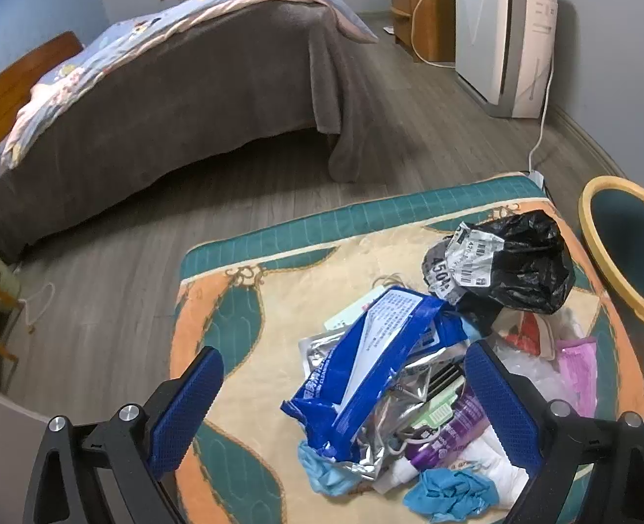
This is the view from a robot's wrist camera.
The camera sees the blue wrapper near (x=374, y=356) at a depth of 0.198 meters.
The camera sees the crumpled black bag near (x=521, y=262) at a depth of 0.213 meters.
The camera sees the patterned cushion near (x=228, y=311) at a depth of 0.326 meters.
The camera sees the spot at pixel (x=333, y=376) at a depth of 0.228 meters.
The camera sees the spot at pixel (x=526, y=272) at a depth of 0.206 meters.
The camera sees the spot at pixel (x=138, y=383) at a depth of 0.544 meters.
